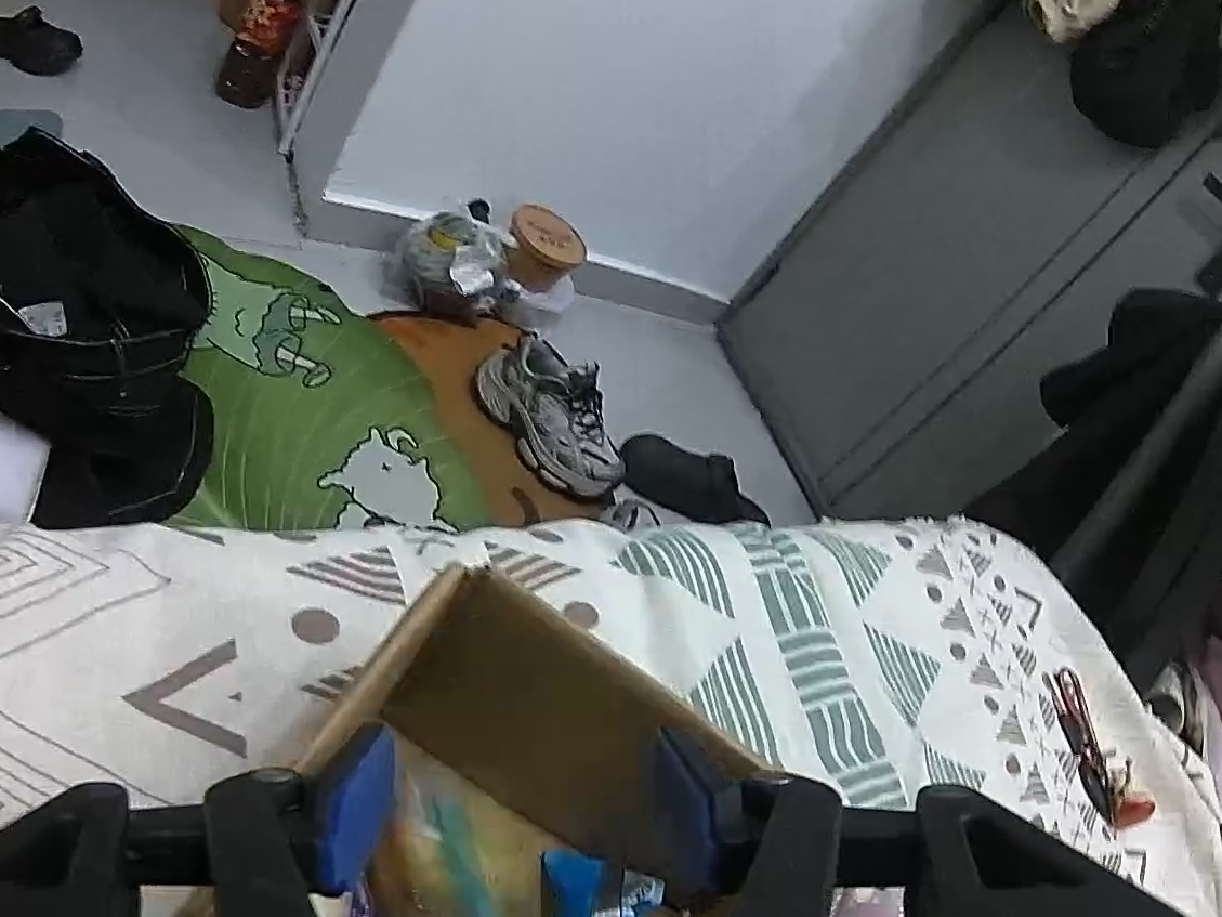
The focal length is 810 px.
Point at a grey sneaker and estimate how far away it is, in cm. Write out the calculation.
Position in the image: (548, 400)
Edges: (509, 347), (614, 486)
Size in pixels = sqrt((614 - 509)^2 + (486 - 347)^2) = 174 px
True size: about 24.2 cm
Distance = focal length * true size / size in pixels = 810 * 24.2 / 174 = 112.7 cm
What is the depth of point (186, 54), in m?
1.323
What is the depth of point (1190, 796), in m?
0.512
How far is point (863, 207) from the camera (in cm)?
135.1
